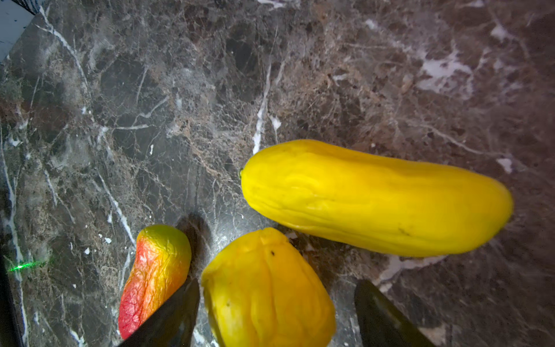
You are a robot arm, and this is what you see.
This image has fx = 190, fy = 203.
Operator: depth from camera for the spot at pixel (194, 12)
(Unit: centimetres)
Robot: 18.8 centimetres.
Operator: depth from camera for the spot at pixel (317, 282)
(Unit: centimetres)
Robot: 10.1 centimetres.
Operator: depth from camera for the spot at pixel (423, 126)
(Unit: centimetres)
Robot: 12.5 centimetres.
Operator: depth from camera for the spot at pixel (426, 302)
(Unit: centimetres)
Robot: 11.6 centimetres.
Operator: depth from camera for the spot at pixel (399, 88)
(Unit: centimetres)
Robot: 13.0 centimetres.
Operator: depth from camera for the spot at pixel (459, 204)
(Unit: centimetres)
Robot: 7.9 centimetres.
